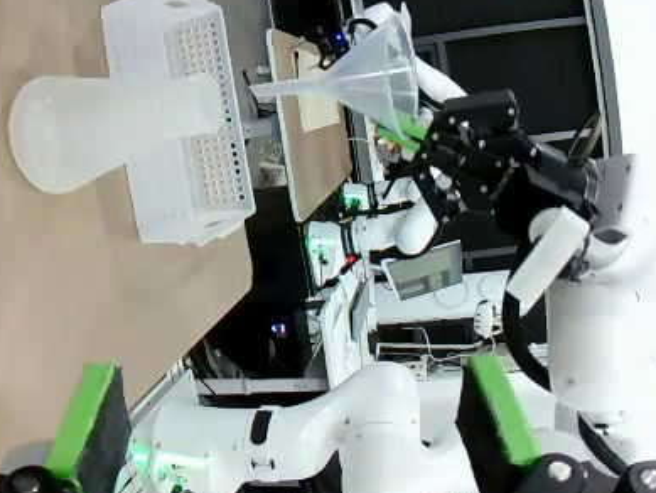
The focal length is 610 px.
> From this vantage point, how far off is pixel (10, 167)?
44.8 centimeters.
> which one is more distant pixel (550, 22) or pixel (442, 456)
Pixel (550, 22).
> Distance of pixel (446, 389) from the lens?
467.8 centimeters.
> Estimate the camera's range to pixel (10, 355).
42.6 centimeters.
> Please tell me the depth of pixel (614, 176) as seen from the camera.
44.8 centimeters.
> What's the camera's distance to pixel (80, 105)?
53.2 centimeters.
